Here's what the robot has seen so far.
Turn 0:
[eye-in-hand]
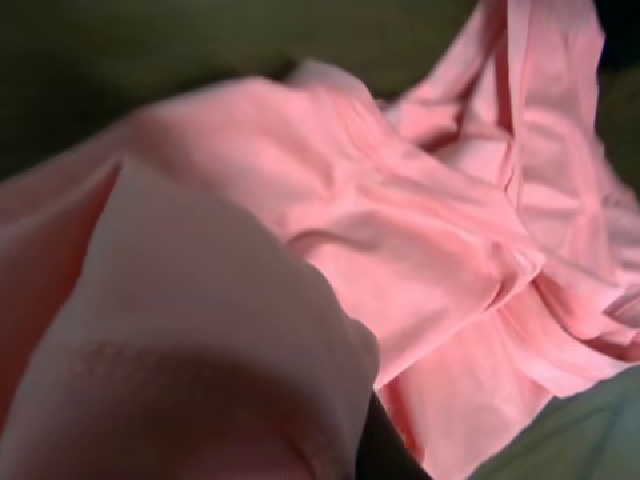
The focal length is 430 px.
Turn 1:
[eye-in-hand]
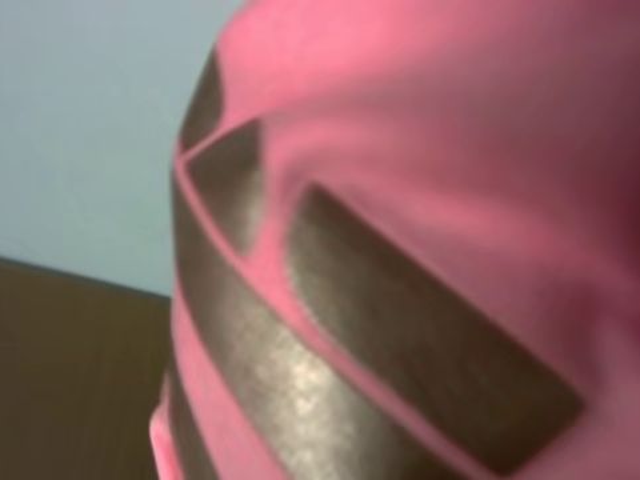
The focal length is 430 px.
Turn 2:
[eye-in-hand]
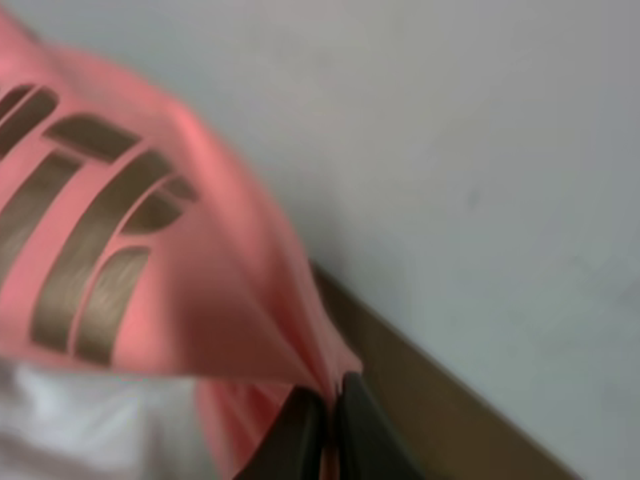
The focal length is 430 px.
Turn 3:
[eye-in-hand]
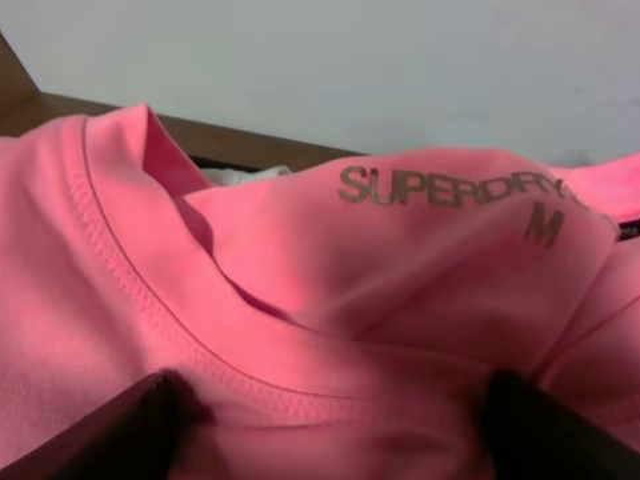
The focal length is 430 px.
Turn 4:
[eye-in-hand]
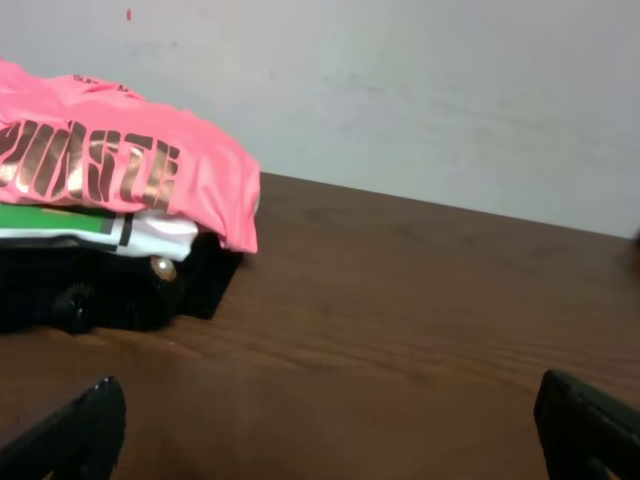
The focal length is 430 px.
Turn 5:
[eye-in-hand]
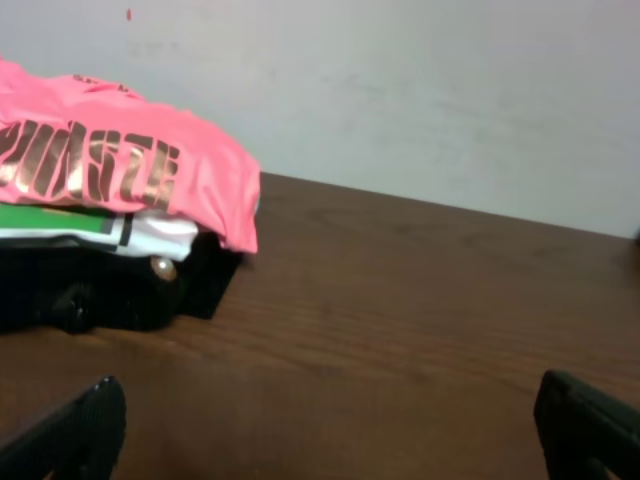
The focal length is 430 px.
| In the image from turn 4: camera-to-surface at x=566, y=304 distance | 48.6 cm |
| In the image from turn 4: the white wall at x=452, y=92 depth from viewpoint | 57.1 cm |
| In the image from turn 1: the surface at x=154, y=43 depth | 22.4 cm |
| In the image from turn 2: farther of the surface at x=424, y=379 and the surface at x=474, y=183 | the surface at x=424, y=379 |
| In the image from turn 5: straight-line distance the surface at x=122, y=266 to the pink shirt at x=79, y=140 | 9.2 cm |
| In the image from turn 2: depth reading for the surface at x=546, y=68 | 21.1 cm |
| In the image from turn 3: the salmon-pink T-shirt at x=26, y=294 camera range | 9.9 cm |
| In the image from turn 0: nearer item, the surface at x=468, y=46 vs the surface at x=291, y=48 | the surface at x=291, y=48 |
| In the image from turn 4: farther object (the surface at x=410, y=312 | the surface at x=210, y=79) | the surface at x=210, y=79 |
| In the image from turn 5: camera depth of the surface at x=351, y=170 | 62.1 cm |
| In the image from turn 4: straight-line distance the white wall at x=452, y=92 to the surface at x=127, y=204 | 44.3 cm |
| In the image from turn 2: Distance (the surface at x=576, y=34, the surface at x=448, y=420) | 25.7 cm |
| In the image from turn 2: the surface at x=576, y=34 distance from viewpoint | 19.7 cm |
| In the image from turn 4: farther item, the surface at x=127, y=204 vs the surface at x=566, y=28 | the surface at x=566, y=28 |
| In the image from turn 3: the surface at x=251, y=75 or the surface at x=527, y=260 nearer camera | the surface at x=527, y=260 |
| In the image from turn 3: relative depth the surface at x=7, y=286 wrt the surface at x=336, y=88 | -15.1 cm |
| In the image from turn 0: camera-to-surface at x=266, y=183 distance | 18.6 cm |
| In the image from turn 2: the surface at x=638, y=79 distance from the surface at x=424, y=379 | 23.2 cm |
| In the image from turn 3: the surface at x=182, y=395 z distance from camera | 9.3 cm |
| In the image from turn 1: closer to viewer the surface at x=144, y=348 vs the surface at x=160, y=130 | the surface at x=160, y=130 |
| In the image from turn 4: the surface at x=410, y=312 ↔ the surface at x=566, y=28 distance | 42.1 cm |
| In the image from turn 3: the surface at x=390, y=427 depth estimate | 8.4 cm |
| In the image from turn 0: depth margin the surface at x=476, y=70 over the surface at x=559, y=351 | 4.0 cm |
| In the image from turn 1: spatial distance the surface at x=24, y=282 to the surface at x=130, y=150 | 19.4 cm |
